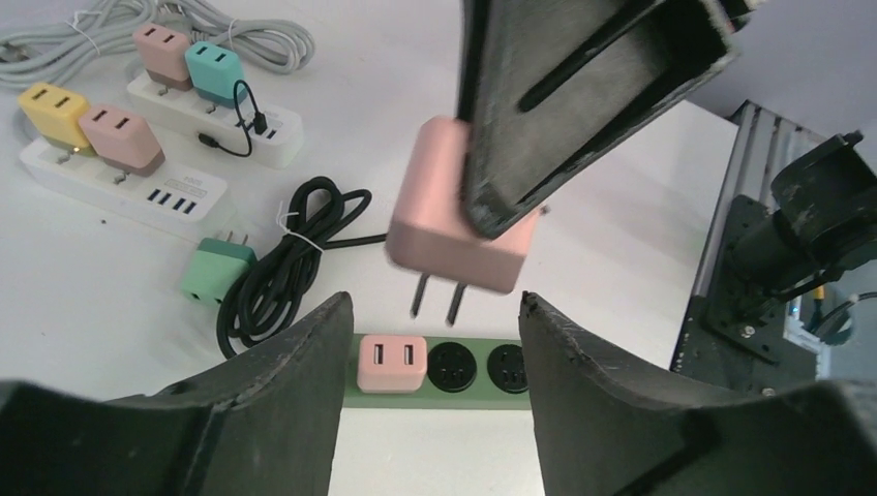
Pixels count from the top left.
If the camera faces along -z, as in OpenGL, which would have the larger z coordinate, the green power strip at (482, 397) or the adapter at (436, 247)?
=> the adapter
If a horizontal line sweeps up the photo from its bottom edge, which would it touch first, the adapter at (436, 247) or the plug at (391, 369)?
=> the plug
